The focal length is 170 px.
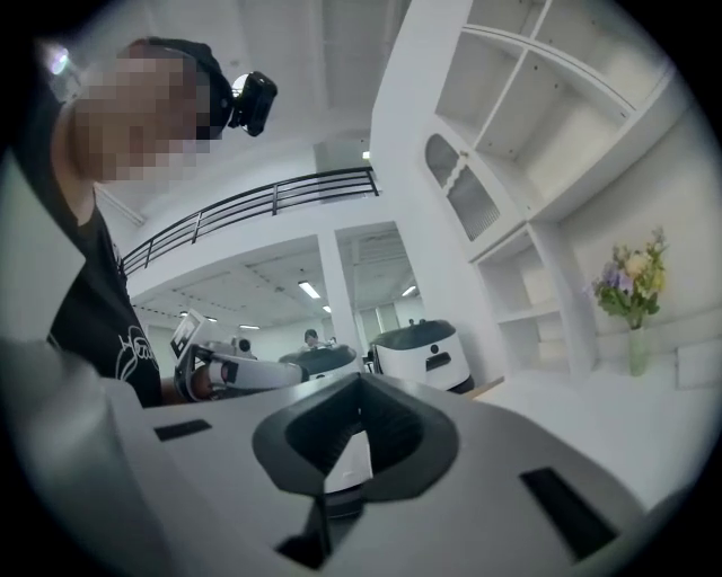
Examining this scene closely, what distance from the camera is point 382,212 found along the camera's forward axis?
2.079 meters

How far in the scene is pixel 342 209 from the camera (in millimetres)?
2054

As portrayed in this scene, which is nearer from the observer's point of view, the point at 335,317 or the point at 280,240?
the point at 335,317

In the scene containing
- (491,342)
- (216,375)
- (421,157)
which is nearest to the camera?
(216,375)

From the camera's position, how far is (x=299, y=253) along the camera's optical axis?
261.1 centimetres

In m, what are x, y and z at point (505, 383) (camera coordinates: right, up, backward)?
(0.541, -0.360, -0.483)

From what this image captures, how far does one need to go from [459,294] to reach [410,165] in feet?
3.963

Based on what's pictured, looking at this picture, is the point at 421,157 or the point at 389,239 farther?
the point at 389,239

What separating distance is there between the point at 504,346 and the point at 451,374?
0.441 metres

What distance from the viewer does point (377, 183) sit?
2.455 meters

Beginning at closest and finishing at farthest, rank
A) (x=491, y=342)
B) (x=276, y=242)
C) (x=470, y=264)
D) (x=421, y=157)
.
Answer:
(x=470, y=264) → (x=421, y=157) → (x=491, y=342) → (x=276, y=242)

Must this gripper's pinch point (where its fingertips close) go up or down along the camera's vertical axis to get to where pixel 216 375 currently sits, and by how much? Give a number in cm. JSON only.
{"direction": "down", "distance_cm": 3.3}

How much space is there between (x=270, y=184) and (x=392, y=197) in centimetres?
210.3

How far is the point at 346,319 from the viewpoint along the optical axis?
5.462ft

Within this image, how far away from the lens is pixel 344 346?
1014mm

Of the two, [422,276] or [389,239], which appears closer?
[422,276]

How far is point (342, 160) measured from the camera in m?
3.425

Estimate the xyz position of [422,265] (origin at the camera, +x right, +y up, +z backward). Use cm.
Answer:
(57.5, 23.4, -160.0)

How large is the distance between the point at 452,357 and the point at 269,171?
412.6cm

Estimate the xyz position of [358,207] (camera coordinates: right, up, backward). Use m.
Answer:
(-0.071, 1.056, -2.073)

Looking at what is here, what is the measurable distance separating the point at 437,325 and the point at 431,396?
3.266 ft

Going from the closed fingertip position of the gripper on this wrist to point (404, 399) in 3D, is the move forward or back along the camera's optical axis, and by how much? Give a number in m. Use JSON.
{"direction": "back", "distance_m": 0.032}

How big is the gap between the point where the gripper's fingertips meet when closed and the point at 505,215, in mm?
596

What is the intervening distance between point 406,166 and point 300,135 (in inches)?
119.46

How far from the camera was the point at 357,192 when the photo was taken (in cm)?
243.2

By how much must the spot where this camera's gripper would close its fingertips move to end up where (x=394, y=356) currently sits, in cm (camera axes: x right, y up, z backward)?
(18.1, -33.2, -81.6)

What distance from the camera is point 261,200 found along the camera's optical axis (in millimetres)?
2352
